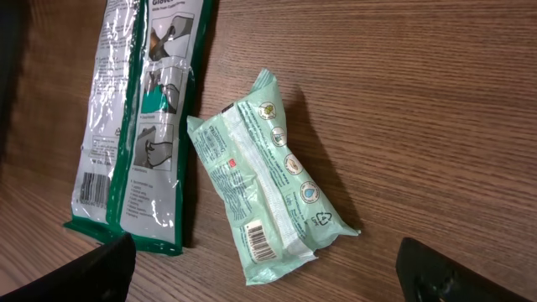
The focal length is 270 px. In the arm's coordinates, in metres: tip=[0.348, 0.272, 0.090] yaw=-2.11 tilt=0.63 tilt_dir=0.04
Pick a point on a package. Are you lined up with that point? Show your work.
Package: at (286, 222)
Spot straight below the gripper: (310, 220)
Error right in the picture ~ -0.016 m
Error up in the picture ~ -0.003 m
Picture right, in the arm's axes = (cos(yaw), sin(yaw)) = (cos(-2.11), sin(-2.11)) = (-0.513, -0.858)
Picture up, in the arm's axes = (-sin(yaw), cos(yaw)) = (0.858, -0.513)
Move = error right * picture right + error up * picture up = -0.016 * (-0.513, -0.858) + (-0.003) * (0.858, -0.513) = (0.006, 0.015) m
Goal = tip + move = (0.348, 0.272) + (0.006, 0.015) = (0.354, 0.287) m
Length of the move = sqrt(0.006**2 + 0.015**2) = 0.016 m
Lined up (within 0.02 m)? 0.016 < 0.02, so yes
